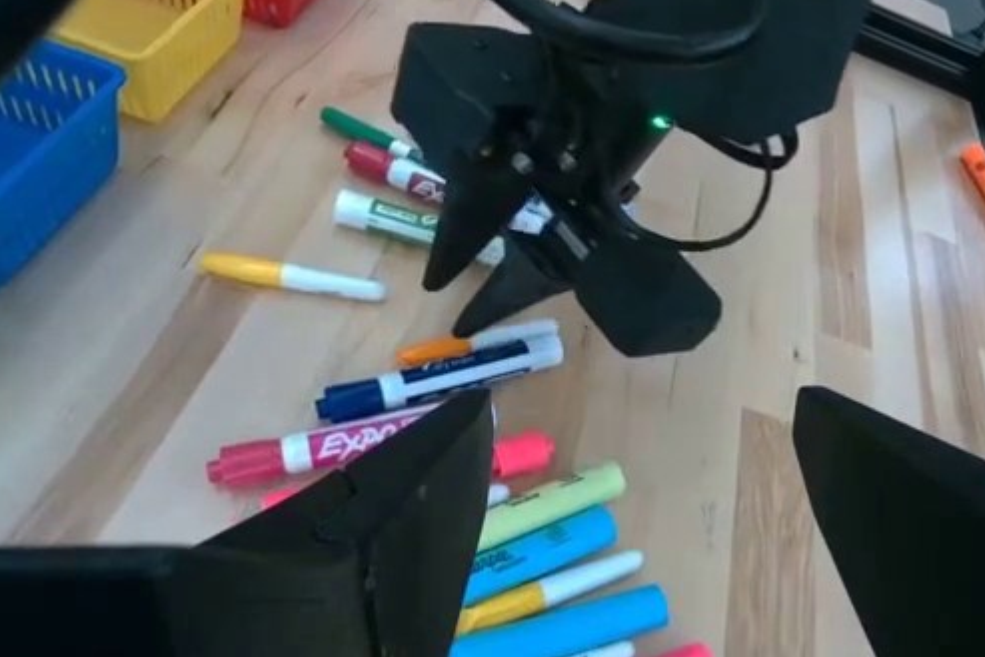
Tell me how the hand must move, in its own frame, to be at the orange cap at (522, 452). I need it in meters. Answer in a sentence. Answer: For the jaws to reach the orange cap at (522, 452), they need to travel 0.043 m to the left, 0.111 m down and 0.164 m forward.
